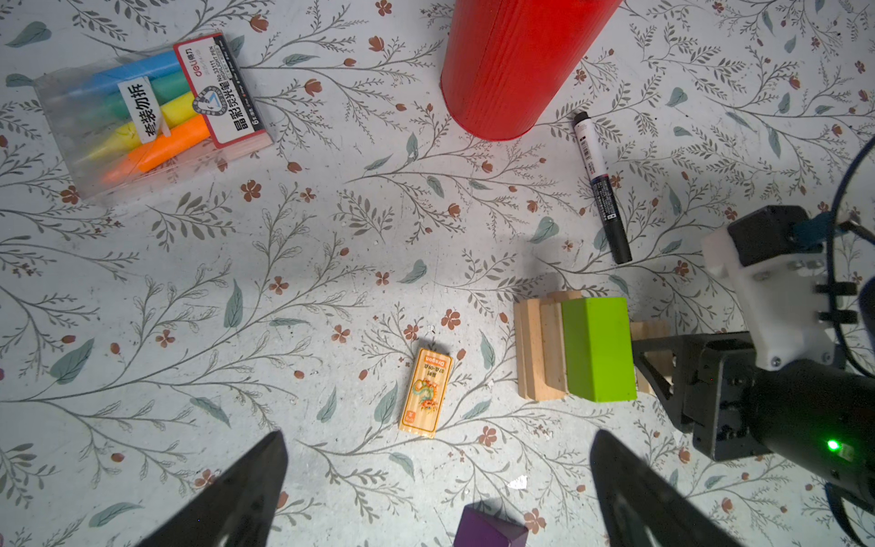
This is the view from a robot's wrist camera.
Q1. To drag the lime-green block @ <599, 367> toward the middle of the image, which side of it do you hold, left or right?
A1. left

Q2. A gripper heading camera-right to come level with the lime-green block @ <599, 367> halts here. Which error is this, overshot or stopped short?
A2. stopped short

Q3. Of the lime-green block @ <599, 367> and the marker @ <584, 130>, is the lime-green block @ <599, 367> the one that isn't nearer the camera?
A3. no

